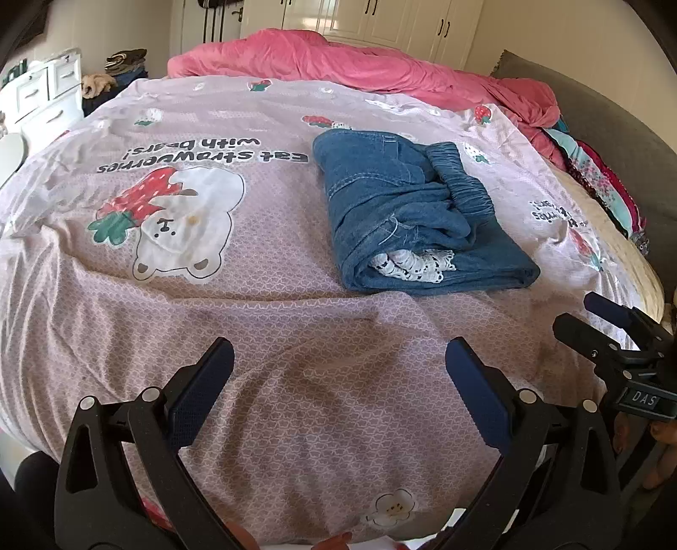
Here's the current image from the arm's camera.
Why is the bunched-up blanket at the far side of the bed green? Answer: It isn't green; the bunched-up blanket is bright pink.
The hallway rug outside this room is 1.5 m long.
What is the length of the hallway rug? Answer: 1.5 m
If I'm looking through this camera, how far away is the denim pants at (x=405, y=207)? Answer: Around 5 inches
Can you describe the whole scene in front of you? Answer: You are looking at a bed covered with a pale pink sheet printed with bears and strawberries, with a folded blue denim garment lying on it. A bright pink blanket is bunched up at the far side, and a grey headboard is on the right. Cream cupboards and a white drawer unit stand in the background.
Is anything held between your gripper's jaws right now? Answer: No, the jaws are open and nothing is held between them.
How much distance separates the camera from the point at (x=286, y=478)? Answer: Around 4 inches
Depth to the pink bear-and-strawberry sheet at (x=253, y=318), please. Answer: Around 5 inches
